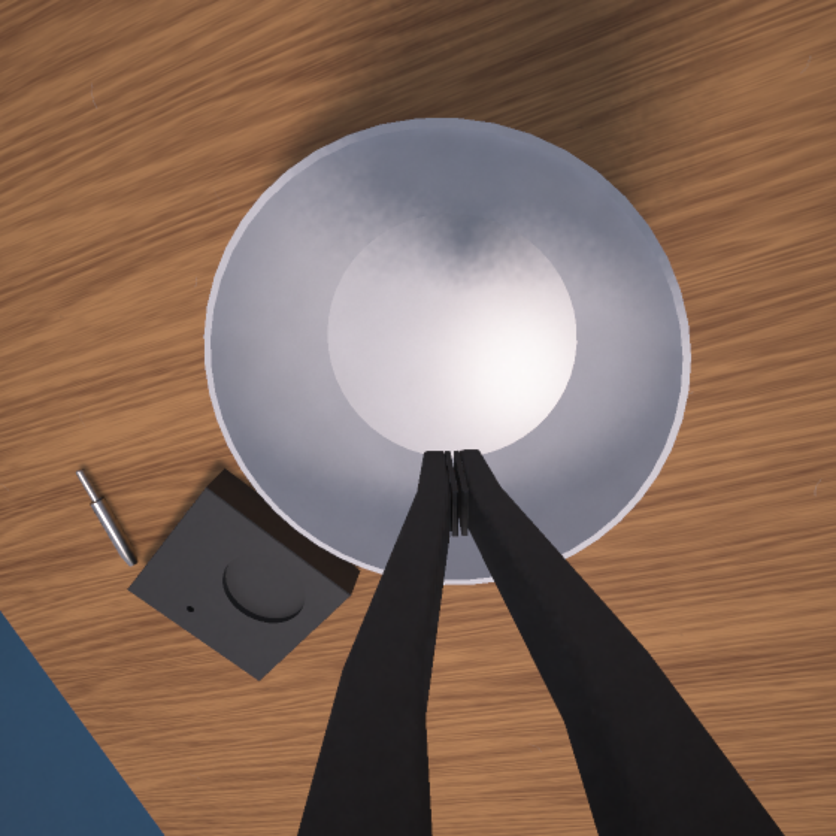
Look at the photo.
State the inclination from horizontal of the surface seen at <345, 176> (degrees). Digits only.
71
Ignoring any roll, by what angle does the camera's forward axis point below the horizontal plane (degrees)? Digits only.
66
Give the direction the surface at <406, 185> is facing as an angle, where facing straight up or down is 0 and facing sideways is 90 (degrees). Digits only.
54
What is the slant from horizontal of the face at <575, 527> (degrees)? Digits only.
84
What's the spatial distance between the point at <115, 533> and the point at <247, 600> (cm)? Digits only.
7.8
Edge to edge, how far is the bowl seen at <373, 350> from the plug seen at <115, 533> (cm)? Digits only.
12.9
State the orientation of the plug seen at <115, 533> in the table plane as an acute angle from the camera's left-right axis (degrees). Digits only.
73
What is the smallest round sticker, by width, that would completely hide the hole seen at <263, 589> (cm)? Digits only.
4.2
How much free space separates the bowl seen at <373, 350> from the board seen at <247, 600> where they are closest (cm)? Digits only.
5.3
